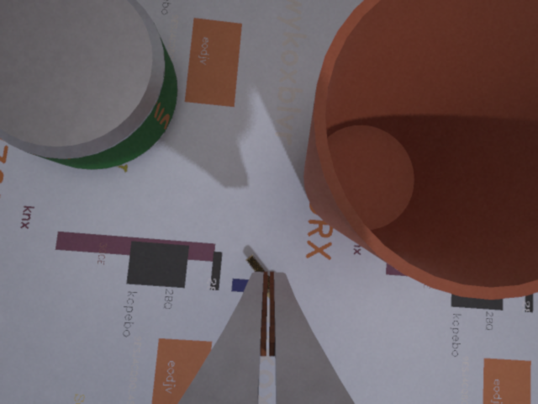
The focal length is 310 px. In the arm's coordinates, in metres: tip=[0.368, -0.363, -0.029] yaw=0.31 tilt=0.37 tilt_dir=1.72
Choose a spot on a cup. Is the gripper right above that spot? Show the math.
Cup: pixel (433, 141)
Spot straight below the gripper: (262, 261)
Error right in the picture ≈ 0.082 m
Error up in the picture ≈ 0.062 m
Picture right, in the arm's axes = (cos(yaw), sin(yaw)) = (cos(0.31), sin(0.31)) = (0.952, 0.305)
Picture up, in the arm's axes = (-sin(yaw), cos(yaw)) = (-0.305, 0.952)
Move = error right × picture right + error up × picture up = 0.082 × (0.952, 0.305) + 0.062 × (-0.305, 0.952) = (0.059, 0.084) m
Goal = tip + move = (0.368, -0.363) + (0.059, 0.084) = (0.427, -0.279) m
Length of the move = √(0.059² + 0.084²) = 0.103 m
Lined up (within 0.02 m)? 0.103 ≥ 0.02, so no
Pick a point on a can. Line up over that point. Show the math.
Can: pixel (83, 81)
Spot straight below the gripper: (262, 261)
Error right in the picture ≈ -0.080 m
Error up in the picture ≈ 0.079 m
Picture right, in the arm's axes = (cos(yaw), sin(yaw)) = (cos(0.31), sin(0.31)) = (0.952, 0.305)
Picture up, in the arm's axes = (-sin(yaw), cos(yaw)) = (-0.305, 0.952)
Move = error right × picture right + error up × picture up = -0.080 × (0.952, 0.305) + 0.079 × (-0.305, 0.952) = (-0.100, 0.051) m
Goal = tip + move = (0.368, -0.363) + (-0.100, 0.051) = (0.268, -0.312) m
Length of the move = √((-0.100)² + 0.051²) = 0.112 m
Lined up to begin with (within 0.02 m)? 0.112 ≥ 0.02, so no
